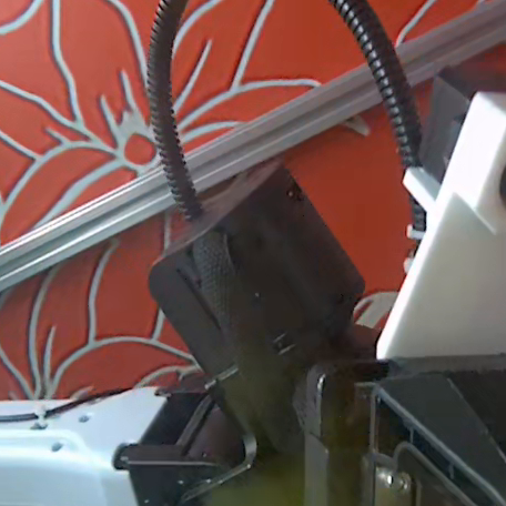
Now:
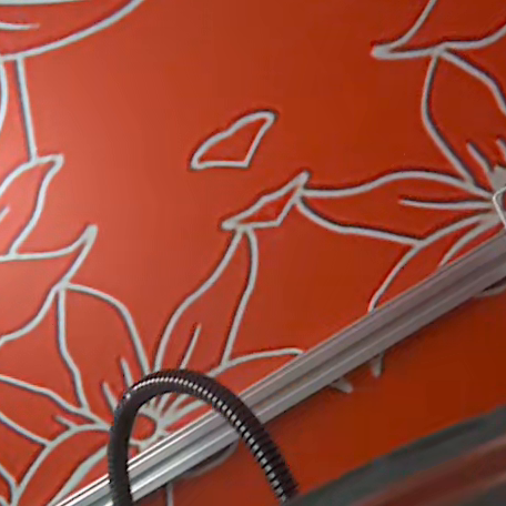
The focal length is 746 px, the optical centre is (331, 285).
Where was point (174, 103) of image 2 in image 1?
out of view
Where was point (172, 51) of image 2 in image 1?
out of view
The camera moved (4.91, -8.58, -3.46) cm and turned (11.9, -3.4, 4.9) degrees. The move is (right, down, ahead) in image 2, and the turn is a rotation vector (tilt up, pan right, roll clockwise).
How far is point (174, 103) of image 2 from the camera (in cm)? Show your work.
Match in image 1: out of view, so can't triangulate
Estimated depth: about 67.2 cm
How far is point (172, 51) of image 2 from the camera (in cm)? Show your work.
Match in image 1: out of view, so can't triangulate
Estimated depth: about 66.6 cm
